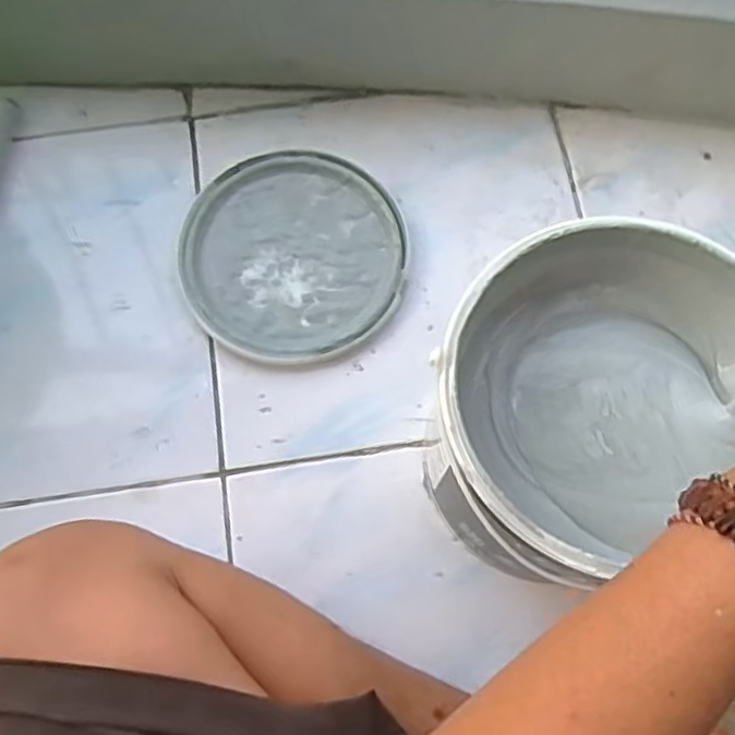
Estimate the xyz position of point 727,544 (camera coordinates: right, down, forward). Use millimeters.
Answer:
(108, 53, 215)

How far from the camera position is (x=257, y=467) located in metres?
0.514

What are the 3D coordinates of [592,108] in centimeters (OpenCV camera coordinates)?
(19.1, -21.9, 60.7)

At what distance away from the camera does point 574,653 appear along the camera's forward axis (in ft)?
0.720

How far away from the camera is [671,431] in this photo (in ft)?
1.212

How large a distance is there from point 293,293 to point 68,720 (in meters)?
0.322

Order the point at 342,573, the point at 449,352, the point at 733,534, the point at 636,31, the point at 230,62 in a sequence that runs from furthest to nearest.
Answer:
the point at 230,62 → the point at 636,31 → the point at 342,573 → the point at 449,352 → the point at 733,534

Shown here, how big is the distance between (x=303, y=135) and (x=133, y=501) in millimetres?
316

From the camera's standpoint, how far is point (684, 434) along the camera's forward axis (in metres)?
0.369

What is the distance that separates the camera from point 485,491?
0.328 m

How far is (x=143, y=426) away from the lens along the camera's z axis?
1.693ft

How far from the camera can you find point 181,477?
0.509m

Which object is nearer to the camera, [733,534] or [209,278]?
[733,534]

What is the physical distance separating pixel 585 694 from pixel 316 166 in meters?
0.461

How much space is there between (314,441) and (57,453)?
18.2 centimetres

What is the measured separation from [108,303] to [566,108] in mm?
407

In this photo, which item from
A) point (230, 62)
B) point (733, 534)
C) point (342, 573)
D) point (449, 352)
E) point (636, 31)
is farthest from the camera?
point (230, 62)

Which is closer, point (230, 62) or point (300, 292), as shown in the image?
point (300, 292)

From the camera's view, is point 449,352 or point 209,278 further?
point 209,278

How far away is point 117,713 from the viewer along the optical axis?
0.321 m

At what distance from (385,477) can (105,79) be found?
0.417m

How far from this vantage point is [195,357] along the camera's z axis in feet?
1.749

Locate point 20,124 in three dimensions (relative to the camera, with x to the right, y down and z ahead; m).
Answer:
(-0.289, -0.202, 0.597)
